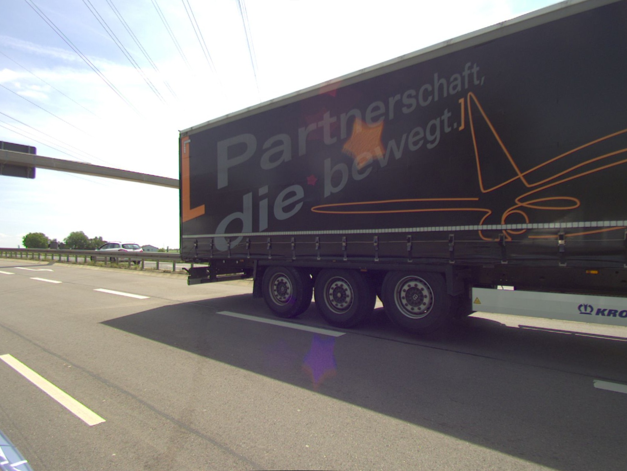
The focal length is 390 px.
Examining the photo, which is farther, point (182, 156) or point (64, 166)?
point (64, 166)

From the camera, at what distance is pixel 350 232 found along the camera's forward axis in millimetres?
6098

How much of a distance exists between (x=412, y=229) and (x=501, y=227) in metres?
1.11

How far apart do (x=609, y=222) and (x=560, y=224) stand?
1.35 feet

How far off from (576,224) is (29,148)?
1159 inches

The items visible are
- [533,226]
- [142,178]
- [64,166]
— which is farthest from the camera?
[142,178]

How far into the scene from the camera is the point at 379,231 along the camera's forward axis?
5.78m

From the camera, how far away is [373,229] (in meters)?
5.83

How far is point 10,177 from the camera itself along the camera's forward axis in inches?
926

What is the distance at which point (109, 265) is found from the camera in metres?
21.3

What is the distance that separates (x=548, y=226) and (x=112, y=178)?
93.6 ft

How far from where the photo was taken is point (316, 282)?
22.6 feet

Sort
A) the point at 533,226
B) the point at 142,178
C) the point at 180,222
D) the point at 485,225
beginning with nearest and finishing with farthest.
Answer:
the point at 533,226 → the point at 485,225 → the point at 180,222 → the point at 142,178

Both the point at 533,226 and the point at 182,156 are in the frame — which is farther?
the point at 182,156

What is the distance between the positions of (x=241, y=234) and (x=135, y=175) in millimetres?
24163

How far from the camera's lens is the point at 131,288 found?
11.8m

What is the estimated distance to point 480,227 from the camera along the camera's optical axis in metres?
4.92

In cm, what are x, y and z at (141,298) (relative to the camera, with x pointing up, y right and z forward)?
(-155, -433, 966)

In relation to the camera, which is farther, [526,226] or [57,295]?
[57,295]

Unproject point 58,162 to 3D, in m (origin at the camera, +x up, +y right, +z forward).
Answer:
(4.53, -16.38, 24.38)

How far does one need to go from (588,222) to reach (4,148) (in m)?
29.5

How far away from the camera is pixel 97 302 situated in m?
9.22

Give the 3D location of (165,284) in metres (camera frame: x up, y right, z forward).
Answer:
(-1.59, -4.94, 12.87)
